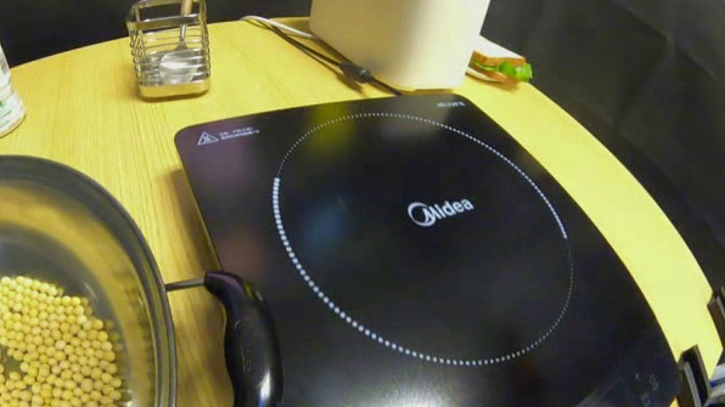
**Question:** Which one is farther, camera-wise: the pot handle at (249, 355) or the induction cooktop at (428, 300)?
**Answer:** Farther: the induction cooktop

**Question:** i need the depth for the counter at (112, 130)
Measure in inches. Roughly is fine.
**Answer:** Its depth is about 12 inches.

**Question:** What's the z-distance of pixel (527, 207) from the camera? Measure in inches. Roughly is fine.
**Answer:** Depth: 10 inches.

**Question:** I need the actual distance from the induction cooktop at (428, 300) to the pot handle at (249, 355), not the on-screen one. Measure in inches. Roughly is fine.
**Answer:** 4 inches

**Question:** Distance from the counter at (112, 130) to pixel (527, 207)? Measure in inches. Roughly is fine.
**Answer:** 14 inches or so.

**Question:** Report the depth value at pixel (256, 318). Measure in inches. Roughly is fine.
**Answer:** 5 inches, roughly.

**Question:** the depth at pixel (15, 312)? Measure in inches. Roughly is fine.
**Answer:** It's roughly 6 inches from the lens.

